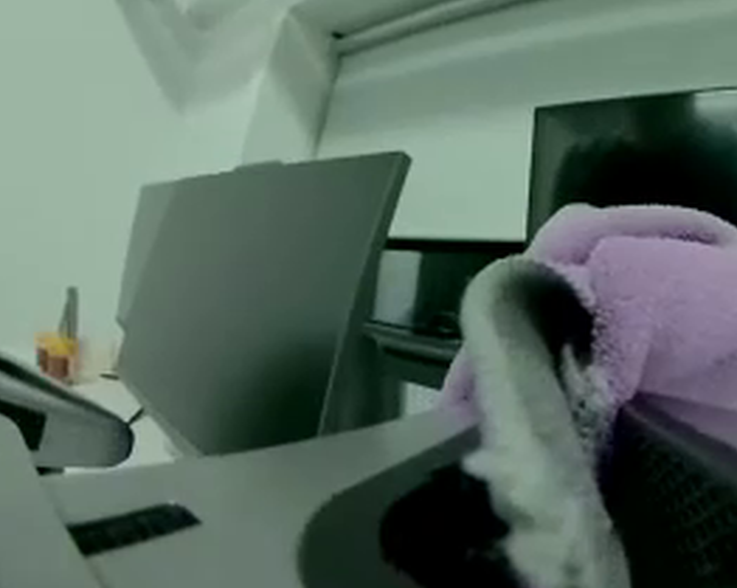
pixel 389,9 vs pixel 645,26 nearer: pixel 645,26
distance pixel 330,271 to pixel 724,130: 33.5 centimeters
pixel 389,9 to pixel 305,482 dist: 133.8 centimeters
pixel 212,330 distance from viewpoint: 53.2 centimeters
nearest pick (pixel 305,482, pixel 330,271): pixel 305,482
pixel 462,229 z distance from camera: 90.1 centimeters
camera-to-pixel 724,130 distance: 17.9 centimeters
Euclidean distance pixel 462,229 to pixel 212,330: 54.9 centimeters
